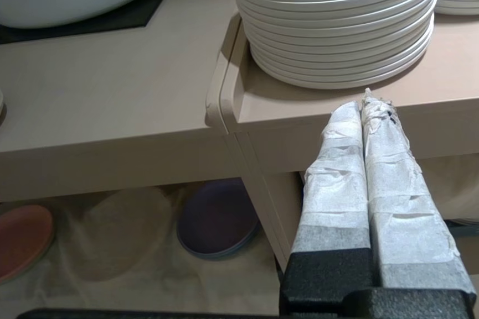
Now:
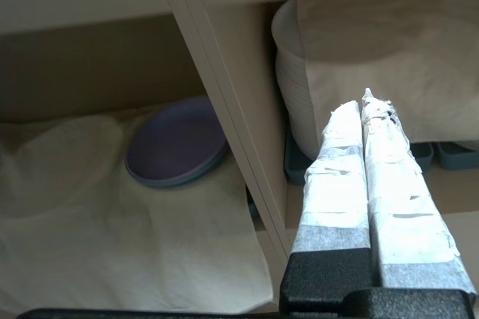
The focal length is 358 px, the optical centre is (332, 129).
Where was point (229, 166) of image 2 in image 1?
[260, 240]
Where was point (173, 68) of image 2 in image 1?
hidden
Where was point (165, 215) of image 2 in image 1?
[211, 280]
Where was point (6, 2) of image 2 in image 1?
[135, 176]
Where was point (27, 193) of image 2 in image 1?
[97, 257]
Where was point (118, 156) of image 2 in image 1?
[169, 227]
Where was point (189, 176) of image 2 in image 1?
[231, 250]
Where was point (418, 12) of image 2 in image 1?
hidden
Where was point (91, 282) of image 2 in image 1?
out of view
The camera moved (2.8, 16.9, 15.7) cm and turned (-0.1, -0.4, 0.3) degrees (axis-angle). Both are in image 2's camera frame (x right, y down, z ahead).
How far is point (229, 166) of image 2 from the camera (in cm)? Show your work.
Match in image 1: (260, 240)
Lens distortion: small
Corrected for the turn = (260, 240) rotated by (0.1, 0.4, -0.3) degrees = (263, 240)
Disparity in y = 240 - 166 = 74 px
Pixels from centre = 240 - 129 = 111 px
Depth = (focal length * move down - pixels from centre * move ahead) / disparity = (358 * 16.9 - 111 * 15.7) / 74 = (6050.2 - 1742.7) / 74 = 4307.5 / 74 = 58.2 cm
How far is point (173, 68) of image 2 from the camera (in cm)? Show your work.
Match in image 1: hidden, so can't triangulate
Estimated depth ≈ 76.2 cm
